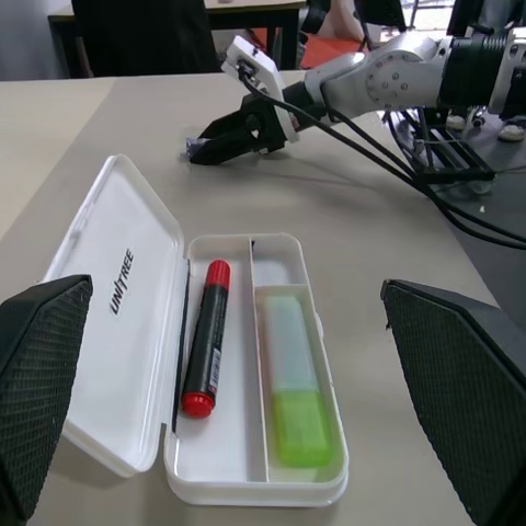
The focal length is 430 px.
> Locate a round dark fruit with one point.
round dark fruit not visible
> Find a red marker. Give the pixel, then the depth in centimetres.
(x=207, y=335), 26 centimeters
> Give a pixel on a green highlighter, and its distance along the optical axis in centimetres.
(x=294, y=378), 23 centimeters
